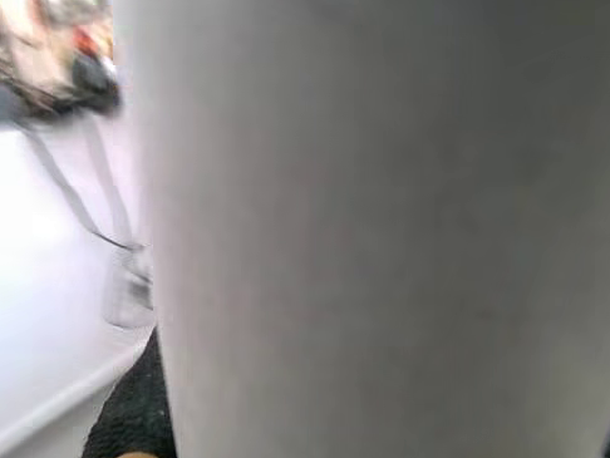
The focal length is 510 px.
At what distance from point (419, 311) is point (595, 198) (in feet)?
0.06

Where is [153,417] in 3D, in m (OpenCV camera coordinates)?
(-0.021, 0.026, 0.066)

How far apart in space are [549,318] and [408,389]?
0.047ft

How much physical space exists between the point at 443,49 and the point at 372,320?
0.078ft

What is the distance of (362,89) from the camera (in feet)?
0.13

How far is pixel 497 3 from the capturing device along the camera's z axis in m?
0.04

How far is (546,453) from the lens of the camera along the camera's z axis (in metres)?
0.05

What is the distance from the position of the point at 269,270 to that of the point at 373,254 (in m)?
0.01

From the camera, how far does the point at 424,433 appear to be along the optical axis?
5.0cm

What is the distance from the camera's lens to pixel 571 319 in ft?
0.16

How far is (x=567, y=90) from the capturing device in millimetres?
40

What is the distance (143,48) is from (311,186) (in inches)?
0.84

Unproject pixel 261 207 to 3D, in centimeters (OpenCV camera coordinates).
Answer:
(-0.4, -0.2, 4.7)

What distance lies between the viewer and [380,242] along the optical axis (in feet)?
0.14

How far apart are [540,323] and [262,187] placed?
0.03m

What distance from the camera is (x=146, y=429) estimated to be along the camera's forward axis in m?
0.07

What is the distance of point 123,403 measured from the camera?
67 mm

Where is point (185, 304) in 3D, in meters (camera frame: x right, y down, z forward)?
(-0.013, 0.008, 0.055)
